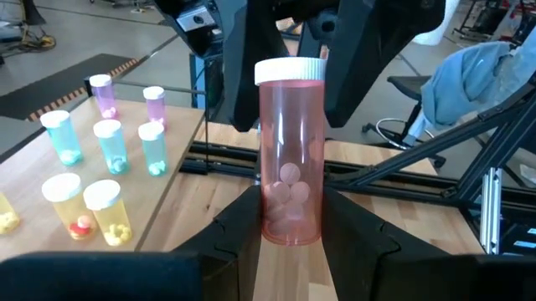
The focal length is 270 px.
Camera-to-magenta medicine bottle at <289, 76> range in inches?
Around 3.5 inches.
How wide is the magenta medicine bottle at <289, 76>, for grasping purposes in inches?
Around 0.9 inches.
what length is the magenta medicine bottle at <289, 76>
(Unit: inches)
Around 2.5 inches.
